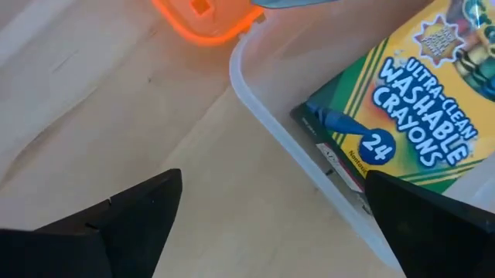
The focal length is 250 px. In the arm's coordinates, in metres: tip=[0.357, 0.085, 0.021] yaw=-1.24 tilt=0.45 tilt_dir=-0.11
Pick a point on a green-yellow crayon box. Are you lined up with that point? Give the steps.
Green-yellow crayon box: at (397, 120)
Where the gripper would land: (258, 179)
Error right in the picture ≈ 0.053 m
Error up in the picture ≈ 0.028 m
Picture right, in the arm's axes = (cos(yaw), sin(yaw)) = (cos(-1.24), sin(-1.24)) = (0.325, -0.946)
Picture up, in the arm's axes = (-sin(yaw), cos(yaw)) = (0.946, 0.325)
Move = error right · picture right + error up · picture up = 0.053 · (0.325, -0.946) + 0.028 · (0.946, 0.325) = (0.044, -0.041) m
Target = tip + move = (0.357, 0.085) + (0.044, -0.041) = (0.401, 0.044) m
Length of the move = √(0.044² + (-0.041)²) = 0.060 m
Lined up (within 0.02 m)? 0.060 ≥ 0.02, so no
